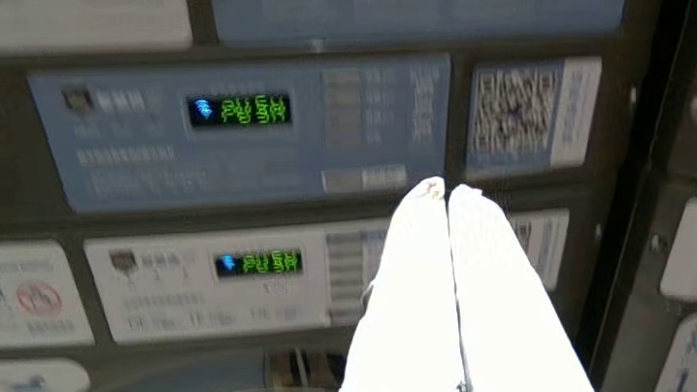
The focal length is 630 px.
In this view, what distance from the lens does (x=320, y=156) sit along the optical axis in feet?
1.570

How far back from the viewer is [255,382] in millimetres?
610

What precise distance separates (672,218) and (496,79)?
0.744ft

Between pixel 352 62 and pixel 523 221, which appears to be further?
pixel 523 221

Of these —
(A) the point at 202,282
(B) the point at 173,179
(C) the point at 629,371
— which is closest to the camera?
(B) the point at 173,179

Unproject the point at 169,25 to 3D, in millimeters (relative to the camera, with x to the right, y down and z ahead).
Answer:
(-113, -107, 419)

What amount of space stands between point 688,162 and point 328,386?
39.4 cm

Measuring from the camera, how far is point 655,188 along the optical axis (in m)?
0.555

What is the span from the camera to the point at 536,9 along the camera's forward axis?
0.443 metres

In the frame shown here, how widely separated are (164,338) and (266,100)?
239mm

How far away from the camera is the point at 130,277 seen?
0.517 metres

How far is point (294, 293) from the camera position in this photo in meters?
0.542

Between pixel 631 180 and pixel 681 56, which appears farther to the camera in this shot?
pixel 631 180

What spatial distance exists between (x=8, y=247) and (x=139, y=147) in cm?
13.9

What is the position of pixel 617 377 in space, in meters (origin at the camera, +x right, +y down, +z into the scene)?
(0.293, 0.198, 0.660)

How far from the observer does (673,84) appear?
516 mm

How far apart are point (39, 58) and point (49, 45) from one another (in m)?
0.012

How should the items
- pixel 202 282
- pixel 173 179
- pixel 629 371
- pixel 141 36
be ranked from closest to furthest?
pixel 141 36 < pixel 173 179 < pixel 202 282 < pixel 629 371

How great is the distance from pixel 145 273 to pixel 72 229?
0.208 ft

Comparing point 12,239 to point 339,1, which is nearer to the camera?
point 339,1

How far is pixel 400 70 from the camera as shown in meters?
0.452

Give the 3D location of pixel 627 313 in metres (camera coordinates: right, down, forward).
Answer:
(0.284, 0.120, 0.622)

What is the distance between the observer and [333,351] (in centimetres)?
58.9
